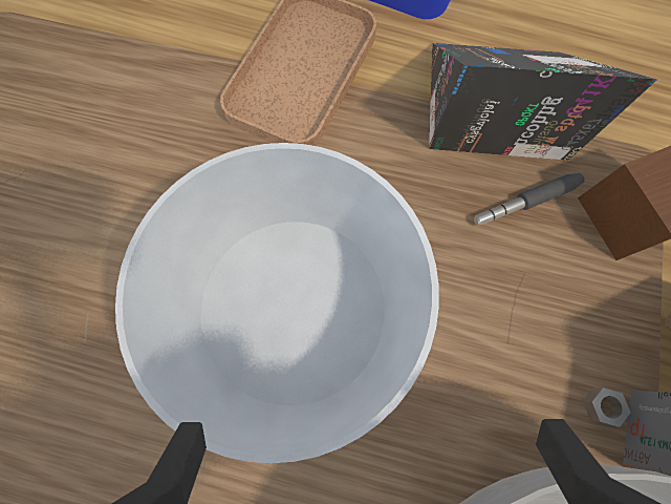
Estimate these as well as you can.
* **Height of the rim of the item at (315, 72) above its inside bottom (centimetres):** 0.9
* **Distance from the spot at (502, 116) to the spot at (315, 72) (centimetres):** 11.9
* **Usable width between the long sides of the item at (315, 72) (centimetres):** 6.1
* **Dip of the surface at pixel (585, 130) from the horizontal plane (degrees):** 90
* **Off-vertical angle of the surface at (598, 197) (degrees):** 0
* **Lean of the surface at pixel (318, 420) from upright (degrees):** 14
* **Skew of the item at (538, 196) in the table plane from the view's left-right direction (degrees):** 23
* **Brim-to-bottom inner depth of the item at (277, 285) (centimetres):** 5.8
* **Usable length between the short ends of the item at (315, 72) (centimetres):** 10.4
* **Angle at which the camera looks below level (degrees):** 74
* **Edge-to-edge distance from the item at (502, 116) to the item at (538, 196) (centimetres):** 1.1
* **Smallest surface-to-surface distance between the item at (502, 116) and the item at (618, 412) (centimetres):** 12.9
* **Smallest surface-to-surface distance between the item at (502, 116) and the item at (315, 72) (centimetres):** 3.8
